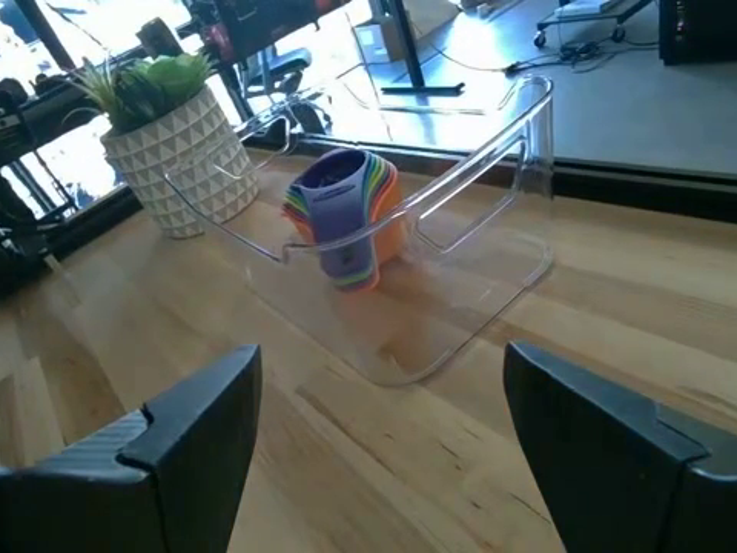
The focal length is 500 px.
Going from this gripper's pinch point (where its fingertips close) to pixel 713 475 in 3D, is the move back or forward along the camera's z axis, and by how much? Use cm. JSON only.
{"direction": "back", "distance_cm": 5.1}

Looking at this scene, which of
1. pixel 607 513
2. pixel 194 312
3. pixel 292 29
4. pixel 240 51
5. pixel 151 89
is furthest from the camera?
pixel 292 29

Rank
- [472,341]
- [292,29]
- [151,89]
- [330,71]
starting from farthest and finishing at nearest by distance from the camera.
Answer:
[330,71], [292,29], [151,89], [472,341]

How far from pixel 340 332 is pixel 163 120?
30.3 cm

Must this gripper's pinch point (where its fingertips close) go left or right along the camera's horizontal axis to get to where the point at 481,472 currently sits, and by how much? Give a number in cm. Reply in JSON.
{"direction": "right", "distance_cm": 4.6}

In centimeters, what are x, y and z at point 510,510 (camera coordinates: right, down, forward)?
(5.9, 9.8, 20.9)

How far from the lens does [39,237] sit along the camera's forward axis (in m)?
0.632

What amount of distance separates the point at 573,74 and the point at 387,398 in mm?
3041

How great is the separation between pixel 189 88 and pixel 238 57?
6.632 feet

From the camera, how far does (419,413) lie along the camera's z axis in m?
0.262

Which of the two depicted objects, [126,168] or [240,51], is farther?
[240,51]

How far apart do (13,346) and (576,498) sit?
1.843 feet

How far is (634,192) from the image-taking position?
333mm

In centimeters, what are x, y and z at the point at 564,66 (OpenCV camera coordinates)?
(113.7, -122.3, 296.2)

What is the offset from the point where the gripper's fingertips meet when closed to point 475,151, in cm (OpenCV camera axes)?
(4.5, -7.7, 12.5)

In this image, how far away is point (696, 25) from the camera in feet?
7.686

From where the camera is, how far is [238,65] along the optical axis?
238.6 cm

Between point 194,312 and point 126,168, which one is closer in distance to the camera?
point 194,312

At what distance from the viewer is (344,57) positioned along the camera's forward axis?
13.160 feet

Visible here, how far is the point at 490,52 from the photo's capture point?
11.516 feet

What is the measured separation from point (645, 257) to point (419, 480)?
18.5 centimetres

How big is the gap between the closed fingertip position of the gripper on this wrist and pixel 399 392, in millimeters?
175

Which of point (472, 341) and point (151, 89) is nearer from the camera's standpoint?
point (472, 341)

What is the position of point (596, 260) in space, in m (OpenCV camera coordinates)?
(0.137, -0.010, 0.309)

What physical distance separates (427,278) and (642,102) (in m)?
2.495

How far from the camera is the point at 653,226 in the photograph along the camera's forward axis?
316 millimetres

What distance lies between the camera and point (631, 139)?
2.094 meters
